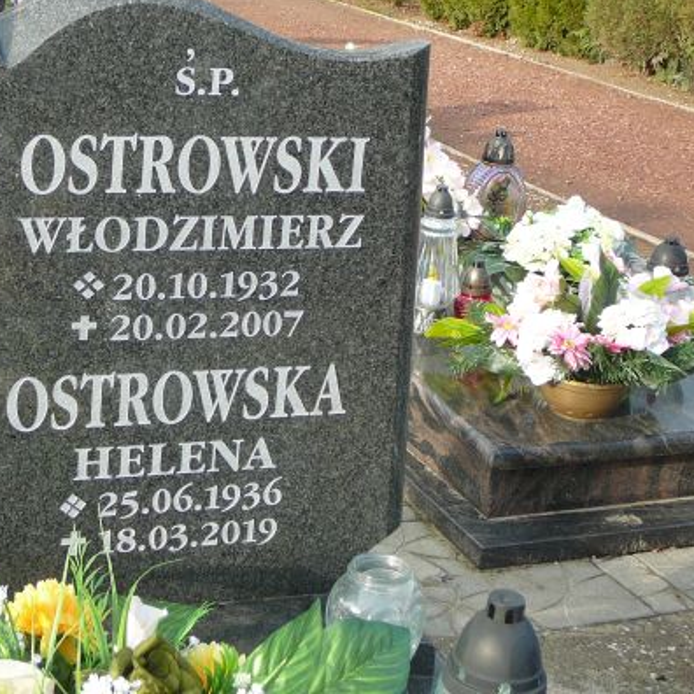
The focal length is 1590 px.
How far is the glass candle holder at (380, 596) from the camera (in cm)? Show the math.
Edge pixels: (327, 595), (423, 631)
Actual size ≈ 11.3 cm
Apparent size = √((423 - 327)² + (631 - 595)²) = 103 px
Depth = focal length · actual size / apparent size = 1590 · 11.3 / 103 = 174.4 cm
